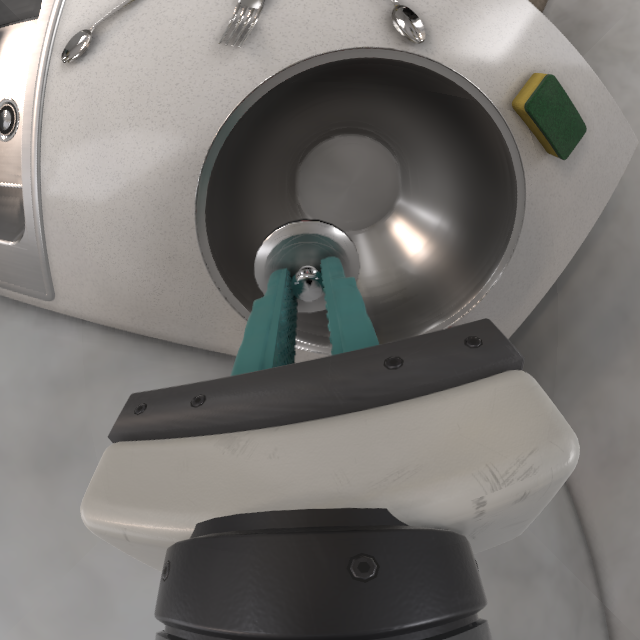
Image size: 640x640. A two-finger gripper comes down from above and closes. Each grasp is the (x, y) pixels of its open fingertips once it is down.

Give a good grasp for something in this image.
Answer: [[214, 30], [261, 38]]

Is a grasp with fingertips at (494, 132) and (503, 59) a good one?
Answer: No

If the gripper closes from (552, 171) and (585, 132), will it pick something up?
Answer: No

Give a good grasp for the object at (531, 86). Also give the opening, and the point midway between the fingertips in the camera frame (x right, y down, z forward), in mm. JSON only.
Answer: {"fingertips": [[529, 138], [535, 68]], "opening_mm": 90, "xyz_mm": [245, -248, 223]}

